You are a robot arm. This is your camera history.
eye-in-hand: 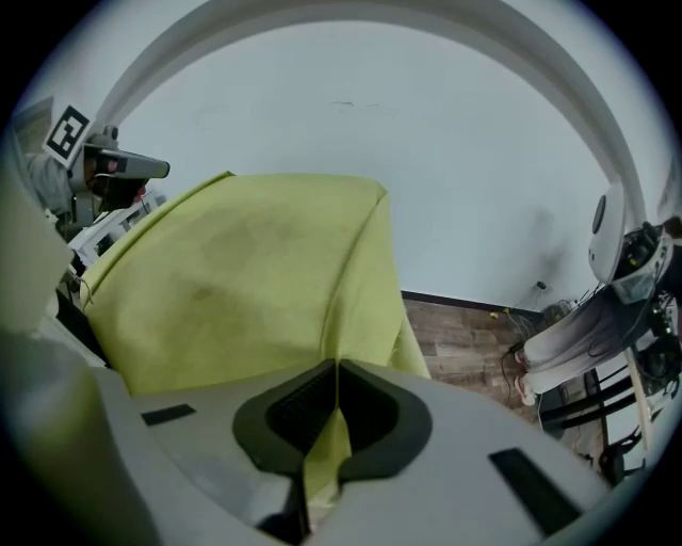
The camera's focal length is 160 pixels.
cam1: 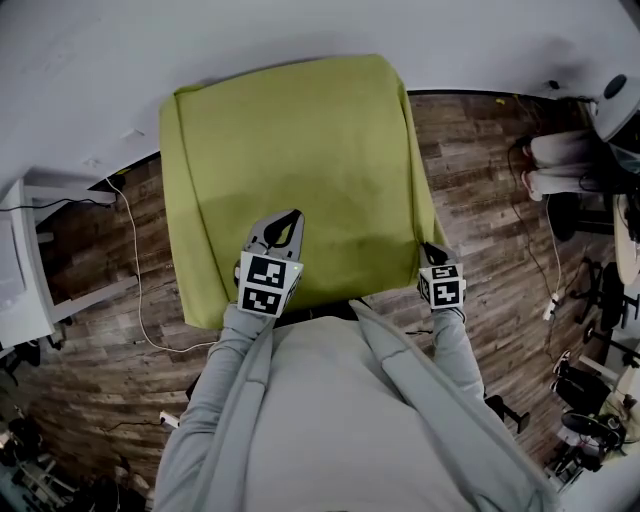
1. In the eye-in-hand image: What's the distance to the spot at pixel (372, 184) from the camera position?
Its depth is about 0.392 metres.
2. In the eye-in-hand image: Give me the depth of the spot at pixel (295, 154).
I'd estimate 0.540 metres.
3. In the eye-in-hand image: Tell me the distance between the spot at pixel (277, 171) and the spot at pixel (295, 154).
Around 0.112 metres, point to point.
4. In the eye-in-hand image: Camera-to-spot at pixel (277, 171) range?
It's about 0.593 metres away.
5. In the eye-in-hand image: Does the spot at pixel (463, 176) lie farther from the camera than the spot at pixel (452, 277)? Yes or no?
no
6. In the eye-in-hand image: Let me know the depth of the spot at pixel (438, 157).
Maybe 0.471 metres.
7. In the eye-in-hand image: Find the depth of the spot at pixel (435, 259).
Roughly 0.802 metres from the viewpoint.
